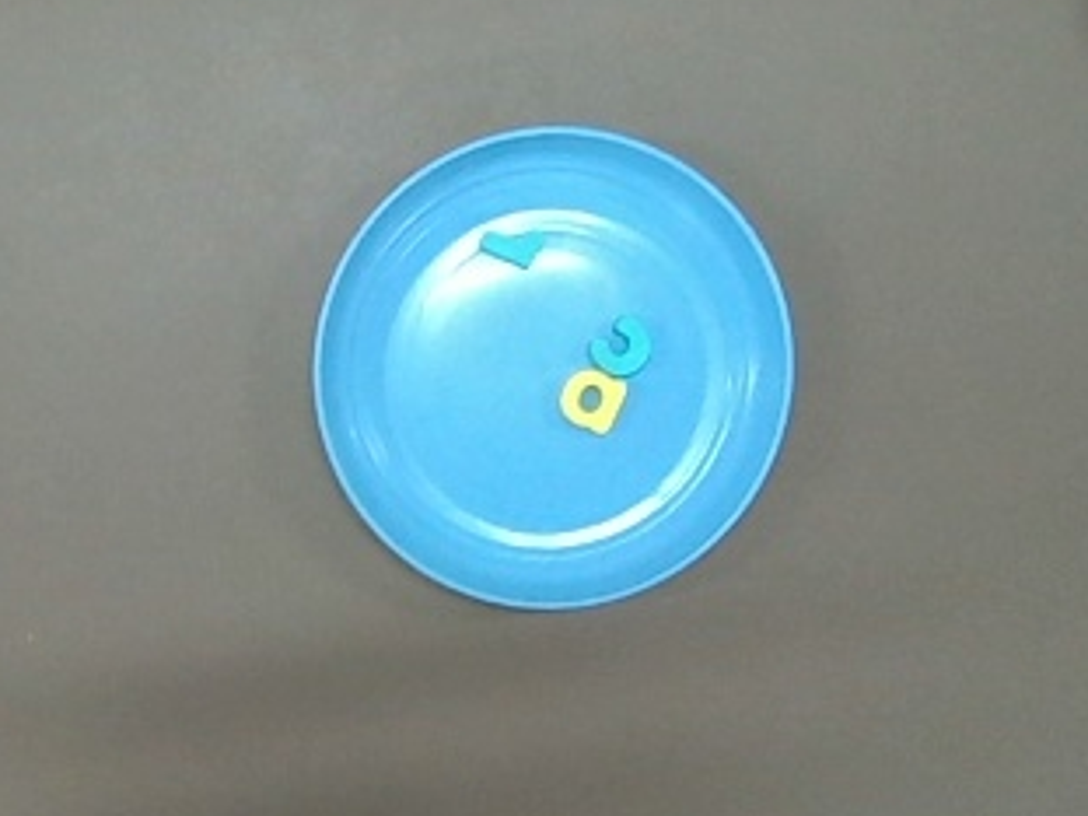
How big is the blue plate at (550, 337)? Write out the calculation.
Physical span ~ 19.7 cm
Edge pixels: (554, 127), (554, 607)
Span in pixels = 607 - 127 = 480 px
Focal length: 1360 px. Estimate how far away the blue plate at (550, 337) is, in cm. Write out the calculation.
Distance from the camera = focal length * physical span / span in pixels = 1360 * 19.7 / 480 = 55.8 cm
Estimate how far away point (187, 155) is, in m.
0.569
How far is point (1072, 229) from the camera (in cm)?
57.3
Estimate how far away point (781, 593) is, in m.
0.593
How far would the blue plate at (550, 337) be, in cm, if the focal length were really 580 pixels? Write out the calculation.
Distance from the camera = focal length * physical span / span in pixels = 580 * 19.7 / 480 = 23.8 cm
